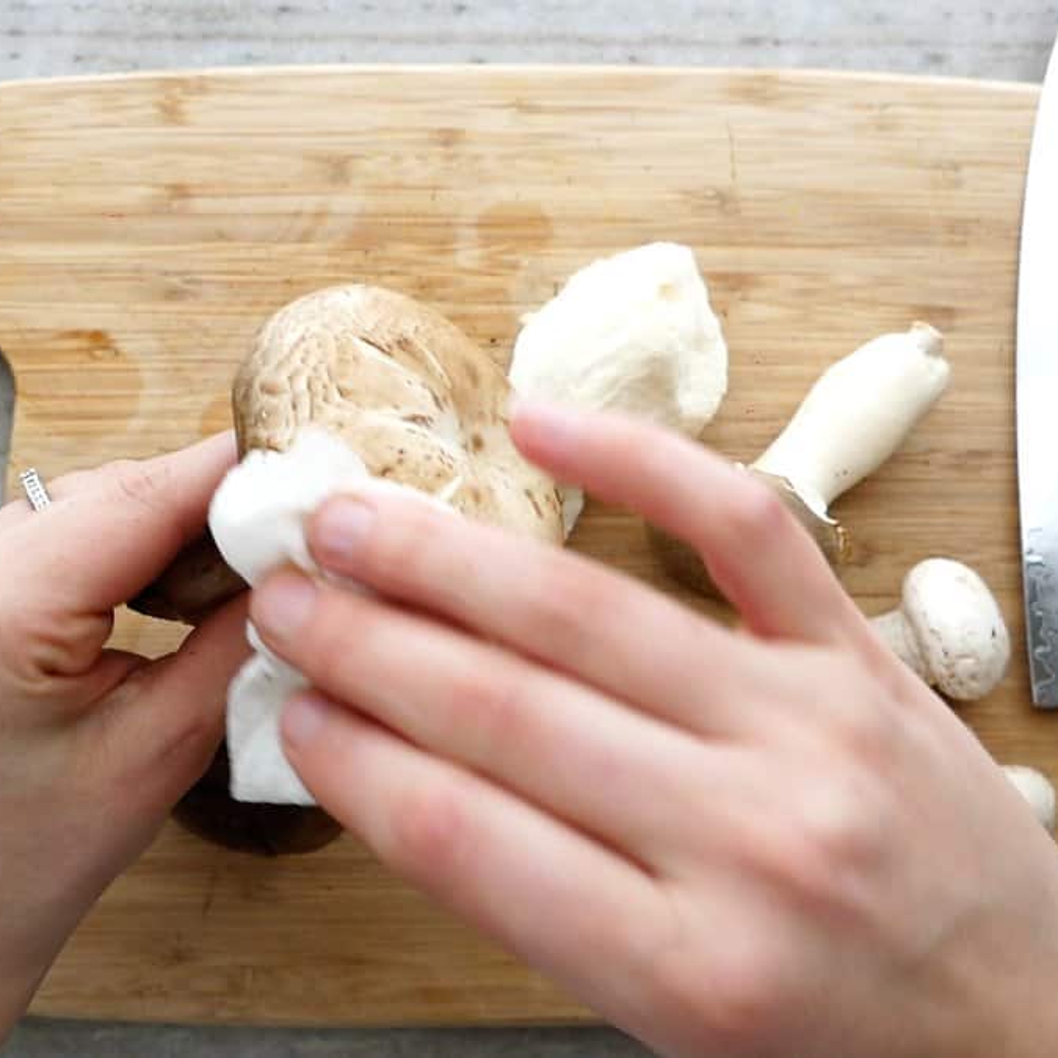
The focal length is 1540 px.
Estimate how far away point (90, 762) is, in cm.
30.2
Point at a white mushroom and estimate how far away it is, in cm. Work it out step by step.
Pixel: (836, 439)
Opposite edges: (685, 586), (942, 337)
Apparent size = √((942 − 685)² + (586 − 337)²) = 358 px
True size ≈ 8.4 cm
Distance = focal length × true size / apparent size = 1540 × 8.4 / 358 = 36.1 cm
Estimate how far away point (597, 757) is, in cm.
22.9
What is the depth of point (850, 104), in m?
0.388
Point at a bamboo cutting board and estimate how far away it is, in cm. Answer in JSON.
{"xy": [486, 237], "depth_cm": 38.1}
